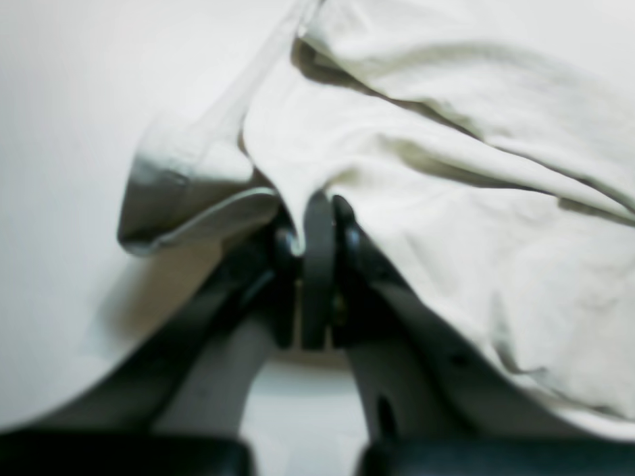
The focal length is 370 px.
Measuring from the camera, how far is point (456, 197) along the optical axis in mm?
226

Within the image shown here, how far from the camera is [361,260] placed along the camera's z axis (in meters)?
0.09

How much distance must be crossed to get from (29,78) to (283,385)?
0.754 feet

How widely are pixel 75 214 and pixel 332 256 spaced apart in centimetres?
16.9

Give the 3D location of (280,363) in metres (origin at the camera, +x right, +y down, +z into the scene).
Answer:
(-0.021, 0.072, 0.208)

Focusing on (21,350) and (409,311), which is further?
(21,350)

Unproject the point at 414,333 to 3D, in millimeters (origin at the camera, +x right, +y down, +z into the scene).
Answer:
(18, 18, 69)

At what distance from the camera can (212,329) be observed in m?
0.07

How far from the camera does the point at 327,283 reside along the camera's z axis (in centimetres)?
10.0

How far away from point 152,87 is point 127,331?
147 millimetres

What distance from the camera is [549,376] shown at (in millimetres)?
217

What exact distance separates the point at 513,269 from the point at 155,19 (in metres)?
0.28

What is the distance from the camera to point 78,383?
179 mm

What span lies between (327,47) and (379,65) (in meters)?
0.03

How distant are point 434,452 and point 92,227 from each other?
0.21 metres

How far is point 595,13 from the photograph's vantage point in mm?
351

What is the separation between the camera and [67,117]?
0.21 meters

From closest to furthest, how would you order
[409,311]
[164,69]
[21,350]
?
[409,311]
[21,350]
[164,69]

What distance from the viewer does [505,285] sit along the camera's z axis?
0.22 m

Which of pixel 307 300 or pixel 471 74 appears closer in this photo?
pixel 307 300

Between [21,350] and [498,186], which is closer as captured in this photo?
[21,350]

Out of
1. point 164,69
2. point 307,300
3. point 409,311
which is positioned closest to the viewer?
point 409,311

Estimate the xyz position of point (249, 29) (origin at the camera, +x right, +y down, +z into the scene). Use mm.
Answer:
(-47, -143, 251)
